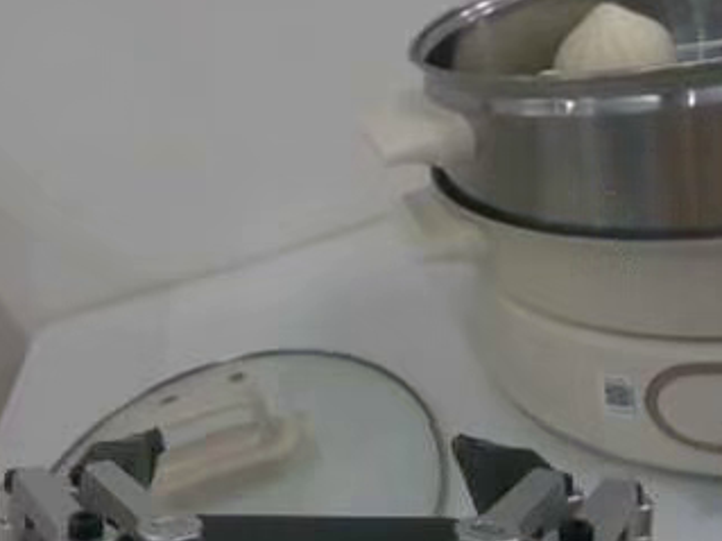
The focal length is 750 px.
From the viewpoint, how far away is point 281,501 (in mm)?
441

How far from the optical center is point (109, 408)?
1.851 feet

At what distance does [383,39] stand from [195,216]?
241 millimetres

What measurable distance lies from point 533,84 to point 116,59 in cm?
44.4

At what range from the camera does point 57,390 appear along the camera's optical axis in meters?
0.61

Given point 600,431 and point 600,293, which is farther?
point 600,431

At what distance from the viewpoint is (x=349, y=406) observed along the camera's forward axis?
50.4 cm

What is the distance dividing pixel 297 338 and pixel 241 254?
17.1 cm

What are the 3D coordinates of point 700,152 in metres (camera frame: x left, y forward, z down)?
(-0.129, 0.300, -0.045)

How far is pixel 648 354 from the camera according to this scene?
14.29 inches

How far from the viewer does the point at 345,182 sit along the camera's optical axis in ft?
2.38

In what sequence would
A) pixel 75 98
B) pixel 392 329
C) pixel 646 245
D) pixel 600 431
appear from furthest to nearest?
pixel 75 98 → pixel 392 329 → pixel 600 431 → pixel 646 245

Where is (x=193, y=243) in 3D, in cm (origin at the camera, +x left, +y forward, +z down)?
(16.7, 72.5, -2.7)

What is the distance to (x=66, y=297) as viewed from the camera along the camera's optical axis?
2.379ft

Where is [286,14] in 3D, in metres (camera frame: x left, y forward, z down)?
(0.067, 0.650, -0.225)

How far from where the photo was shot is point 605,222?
333 mm

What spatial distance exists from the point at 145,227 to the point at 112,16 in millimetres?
197

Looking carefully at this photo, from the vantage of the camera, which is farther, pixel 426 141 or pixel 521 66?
pixel 521 66

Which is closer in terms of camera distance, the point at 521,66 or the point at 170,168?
the point at 521,66

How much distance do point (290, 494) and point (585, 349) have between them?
0.19 meters

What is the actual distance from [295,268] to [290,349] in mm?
135

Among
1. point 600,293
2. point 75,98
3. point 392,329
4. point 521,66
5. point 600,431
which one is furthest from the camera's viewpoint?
point 75,98

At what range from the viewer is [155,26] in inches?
24.96
